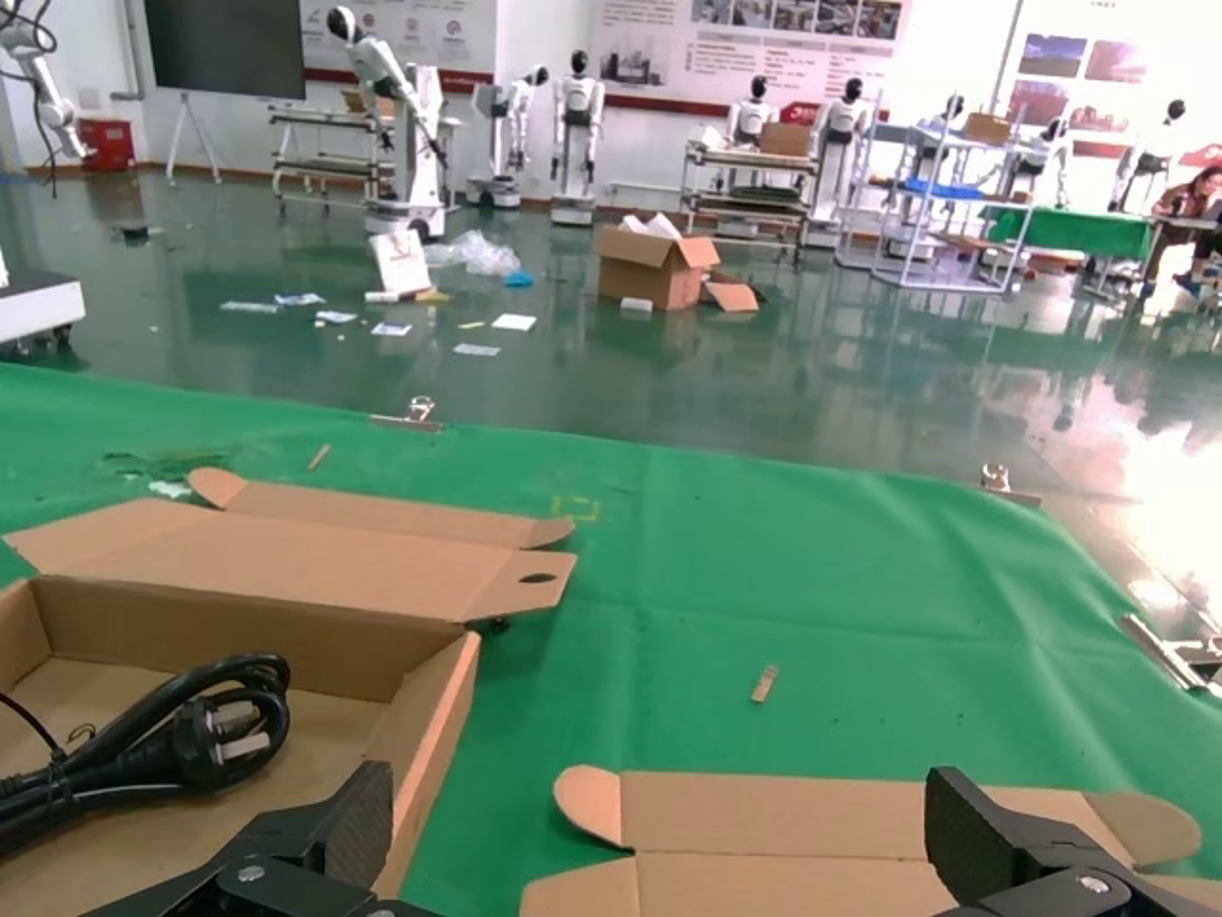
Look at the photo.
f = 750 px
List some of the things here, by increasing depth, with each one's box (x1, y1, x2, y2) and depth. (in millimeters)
1. black power cable: [0, 653, 290, 856]; 325 mm
2. brown cardboard box: [519, 766, 1201, 917]; 338 mm
3. open cardboard box: [0, 470, 577, 917]; 404 mm
4. white humanoid robot: [0, 0, 88, 352]; 2538 mm
5. brown cardboard box: [596, 227, 720, 309]; 4090 mm
6. clear plastic bag: [424, 231, 521, 277]; 4824 mm
7. white humanoid robot: [1109, 99, 1186, 214]; 4955 mm
8. brown cardboard box: [962, 113, 1012, 145]; 4991 mm
9. white humanoid robot: [974, 118, 1073, 208]; 5084 mm
10. white humanoid robot: [327, 6, 447, 241]; 5192 mm
11. white humanoid robot: [884, 94, 966, 260]; 5237 mm
12. white humanoid robot: [806, 78, 869, 248]; 5305 mm
13. black display screen: [145, 0, 306, 99]; 5419 mm
14. brown cardboard box: [760, 122, 811, 159]; 5474 mm
15. white humanoid robot: [714, 76, 779, 239]; 5512 mm
16. white humanoid robot: [552, 50, 605, 225]; 5537 mm
17. red box: [78, 118, 136, 172]; 5546 mm
18. white humanoid robot: [466, 67, 550, 208]; 5674 mm

